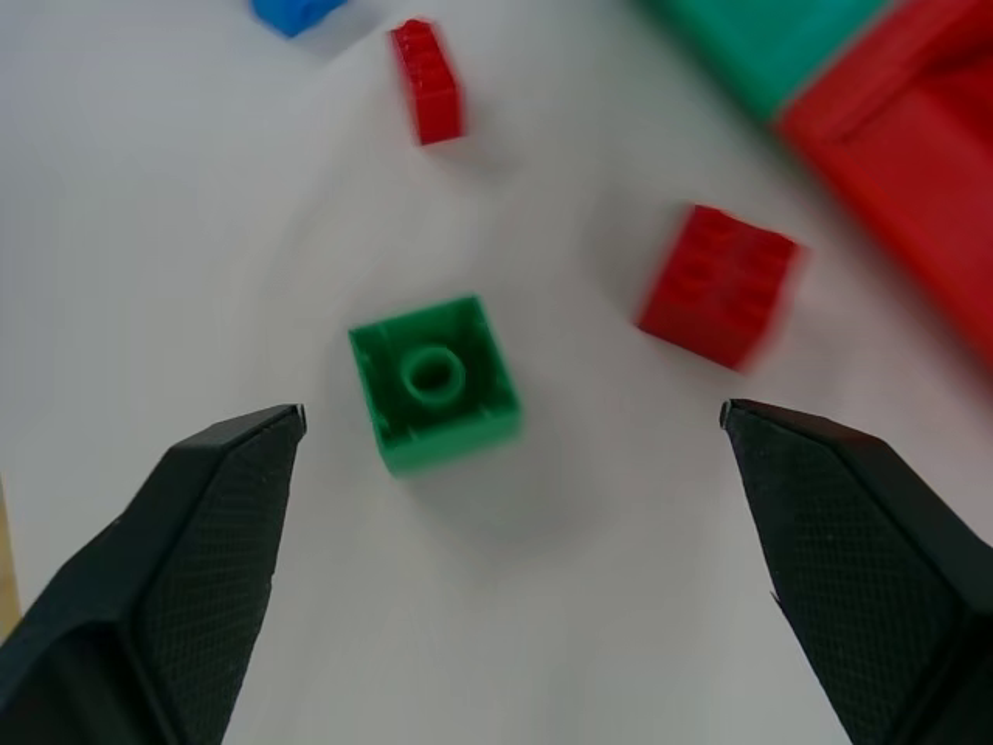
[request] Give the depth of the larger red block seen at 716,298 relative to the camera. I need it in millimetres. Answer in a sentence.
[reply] The camera sees the larger red block seen at 716,298 at a depth of 159 mm.
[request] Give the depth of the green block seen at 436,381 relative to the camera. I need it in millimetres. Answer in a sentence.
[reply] The camera sees the green block seen at 436,381 at a depth of 150 mm.
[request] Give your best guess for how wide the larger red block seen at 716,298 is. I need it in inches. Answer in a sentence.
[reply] The larger red block seen at 716,298 has a width of 1.2 in.
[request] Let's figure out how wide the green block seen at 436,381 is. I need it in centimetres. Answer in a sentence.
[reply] To grasp the green block seen at 436,381, the gripper must open about 3.3 cm.
